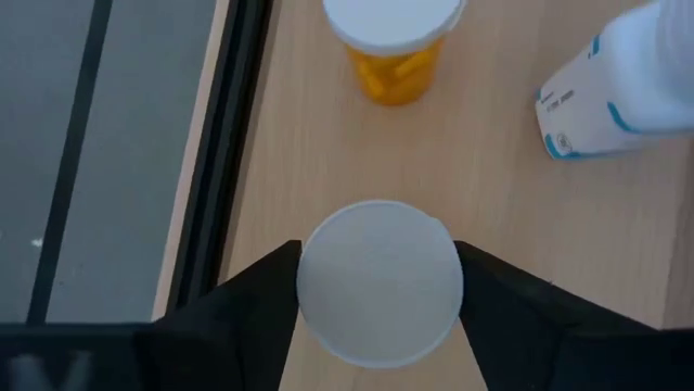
**I need the width of the white cap.**
Roughly 1.6 inches.

**At what distance from the camera does the white cap appear?**
Roughly 3.5 inches.

